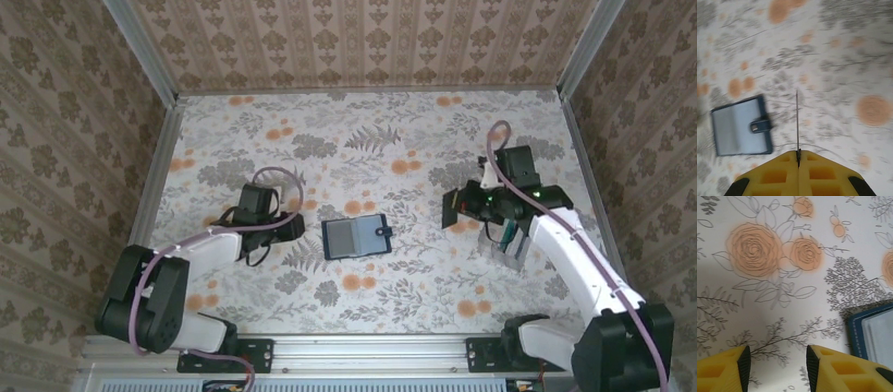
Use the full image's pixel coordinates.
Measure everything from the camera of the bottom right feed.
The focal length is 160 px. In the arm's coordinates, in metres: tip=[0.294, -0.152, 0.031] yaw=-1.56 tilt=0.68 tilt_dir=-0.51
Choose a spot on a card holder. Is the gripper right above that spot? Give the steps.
Card holder: at (878, 331)
Where the gripper would land: (769, 346)
Error right in the image ≈ 0.091 m
Error up in the image ≈ 0.007 m
Image right, in the arm's axes = (cos(yaw), sin(yaw)) = (cos(-1.56), sin(-1.56)) = (0.011, -1.000)
Image up, in the arm's axes = (-sin(yaw), cos(yaw)) = (1.000, 0.011)
Move = error right · image right + error up · image up = 0.091 · (0.011, -1.000) + 0.007 · (1.000, 0.011) = (0.008, -0.091) m
Target = tip + move = (0.294, -0.152) + (0.008, -0.091) = (0.302, -0.243) m
Distance to move = √(0.008² + (-0.091)²) = 0.091 m
Lined up (within 0.02 m)? 0.091 ≥ 0.02, so no
